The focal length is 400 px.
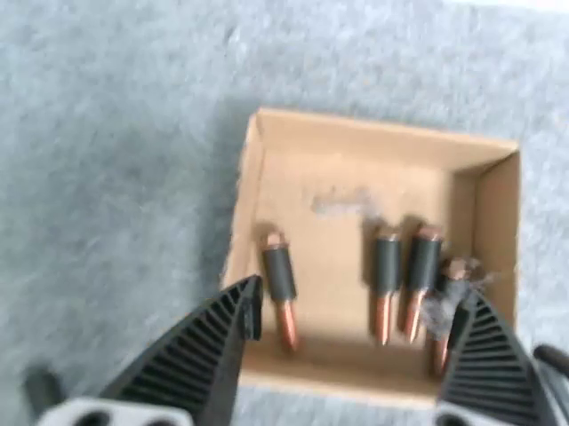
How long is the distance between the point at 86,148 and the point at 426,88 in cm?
24.4

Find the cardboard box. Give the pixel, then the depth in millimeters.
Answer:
[379, 133], 234 millimeters

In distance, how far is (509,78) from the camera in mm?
292

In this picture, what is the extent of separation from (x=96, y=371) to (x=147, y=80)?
0.655 ft

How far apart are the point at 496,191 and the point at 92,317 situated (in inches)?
10.50

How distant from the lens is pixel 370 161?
0.911 feet

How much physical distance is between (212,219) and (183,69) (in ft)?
0.37

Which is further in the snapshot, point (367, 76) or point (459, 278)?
point (367, 76)

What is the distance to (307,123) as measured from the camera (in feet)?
0.77

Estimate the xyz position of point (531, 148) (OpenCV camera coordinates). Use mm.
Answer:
(165, -45, 281)

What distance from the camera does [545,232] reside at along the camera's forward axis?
27.0cm

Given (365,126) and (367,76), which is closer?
(365,126)

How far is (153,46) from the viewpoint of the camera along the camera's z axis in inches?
11.62

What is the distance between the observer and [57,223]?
0.883 ft

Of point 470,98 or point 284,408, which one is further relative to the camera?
point 470,98

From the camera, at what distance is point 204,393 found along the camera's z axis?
0.08m

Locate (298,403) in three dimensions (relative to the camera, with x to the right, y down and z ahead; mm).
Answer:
(2, 118, 249)

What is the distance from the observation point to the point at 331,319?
258mm
